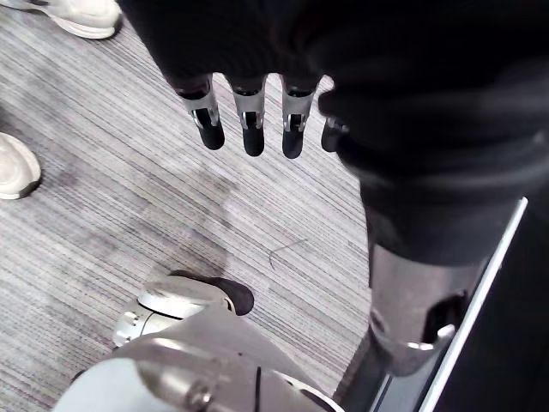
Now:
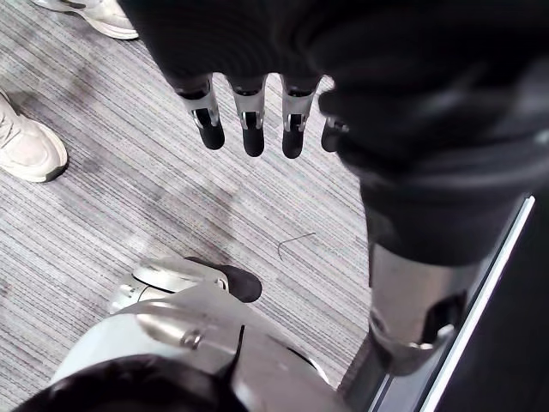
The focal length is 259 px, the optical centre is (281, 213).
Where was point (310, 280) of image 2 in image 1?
[303, 287]
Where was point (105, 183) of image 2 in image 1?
[84, 196]
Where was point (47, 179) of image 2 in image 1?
[21, 196]
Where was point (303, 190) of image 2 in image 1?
[293, 195]
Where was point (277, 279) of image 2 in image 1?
[269, 289]
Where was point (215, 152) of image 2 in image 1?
[200, 158]
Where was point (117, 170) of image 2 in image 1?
[95, 182]
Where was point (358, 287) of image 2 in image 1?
[352, 292]
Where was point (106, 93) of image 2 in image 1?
[78, 99]
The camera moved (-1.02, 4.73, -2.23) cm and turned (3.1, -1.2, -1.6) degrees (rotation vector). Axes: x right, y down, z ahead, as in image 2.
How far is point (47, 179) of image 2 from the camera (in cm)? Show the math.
Match in image 1: (21, 196)
Lens distortion: small
Without the rotation = (21, 196) rotated by (-3.1, 1.2, 1.6) degrees = (33, 203)
Shift in y = 203 - 179 = 24 px
Pixels from centre = 203 - 213 = -10 px
Depth = (focal length * move down - pixels from centre * move ahead) / shift = (259 * 4.73 - (-10) * (-2.23)) / 24 = (1225.07 - 22.3) / 24 = 1202.77 / 24 = 50.1 cm
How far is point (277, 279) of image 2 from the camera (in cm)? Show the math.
Match in image 1: (269, 289)
Lens distortion: small
Without the rotation = (269, 289) rotated by (-3.1, 1.2, 1.6) degrees = (272, 304)
Shift in y = 304 - 279 = 25 px
Pixels from centre = 304 - 213 = 91 px
Depth = (focal length * move down - pixels from centre * move ahead) / shift = (259 * 4.73 - 91 * (-2.23)) / 25 = (1225.07 - (-202.93)) / 25 = 1428 / 25 = 57.1 cm
